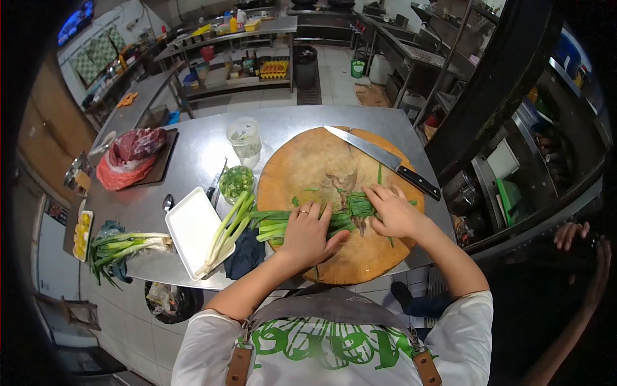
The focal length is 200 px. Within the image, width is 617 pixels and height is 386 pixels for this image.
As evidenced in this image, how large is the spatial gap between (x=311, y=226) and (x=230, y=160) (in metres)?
0.361

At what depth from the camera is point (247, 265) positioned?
0.405 meters

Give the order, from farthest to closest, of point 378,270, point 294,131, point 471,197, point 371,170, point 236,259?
point 471,197 → point 294,131 → point 371,170 → point 236,259 → point 378,270

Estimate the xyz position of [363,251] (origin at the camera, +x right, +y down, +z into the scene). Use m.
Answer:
(0.094, 0.112, 0.370)

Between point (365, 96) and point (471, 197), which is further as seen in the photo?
point (365, 96)

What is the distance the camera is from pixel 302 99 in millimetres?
1859

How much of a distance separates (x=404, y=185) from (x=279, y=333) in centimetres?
40.8

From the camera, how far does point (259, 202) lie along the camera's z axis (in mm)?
406

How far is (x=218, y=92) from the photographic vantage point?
1.625 meters

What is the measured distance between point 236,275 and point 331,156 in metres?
0.358

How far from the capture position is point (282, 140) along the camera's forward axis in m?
0.587

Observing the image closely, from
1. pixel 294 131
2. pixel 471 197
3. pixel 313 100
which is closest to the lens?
pixel 294 131

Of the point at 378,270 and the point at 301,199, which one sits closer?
the point at 378,270

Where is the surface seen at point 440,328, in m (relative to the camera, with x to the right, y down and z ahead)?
(0.210, 0.225, 0.225)

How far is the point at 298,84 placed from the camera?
1.865 meters

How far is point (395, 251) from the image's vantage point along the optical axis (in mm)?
372

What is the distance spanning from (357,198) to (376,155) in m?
0.136

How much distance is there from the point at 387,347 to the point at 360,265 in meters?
0.189

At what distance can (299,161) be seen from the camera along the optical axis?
0.463m

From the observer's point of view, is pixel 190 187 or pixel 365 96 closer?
pixel 190 187

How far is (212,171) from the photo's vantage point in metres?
0.519

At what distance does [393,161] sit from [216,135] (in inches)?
21.97

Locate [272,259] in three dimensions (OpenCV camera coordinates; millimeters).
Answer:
(-72, 108, 309)
